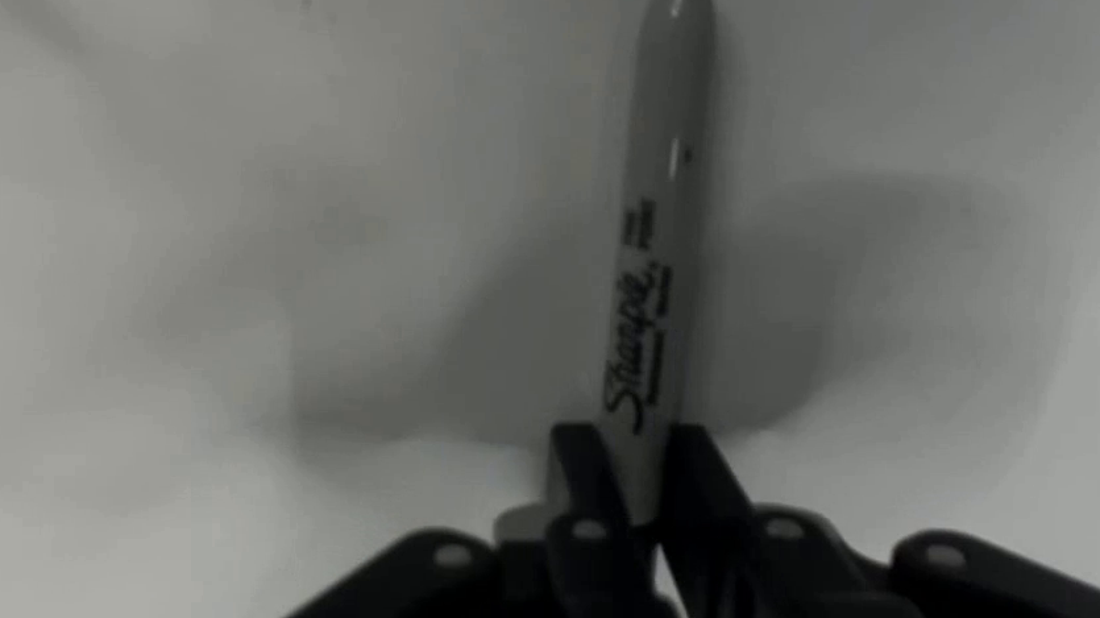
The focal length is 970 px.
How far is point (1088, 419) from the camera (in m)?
0.186
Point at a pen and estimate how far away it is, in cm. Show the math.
Pixel: (658, 270)
Endpoints: (617, 246), (699, 254)
Size in the image = √((699 - 617)² + (254 - 246)²) = 82 px
True size ≈ 1.3 cm
Depth = focal length × true size / size in the image = 970 × 1.3 / 82 = 15.4 cm
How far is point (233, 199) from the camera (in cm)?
15.7
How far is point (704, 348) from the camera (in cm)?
17.2
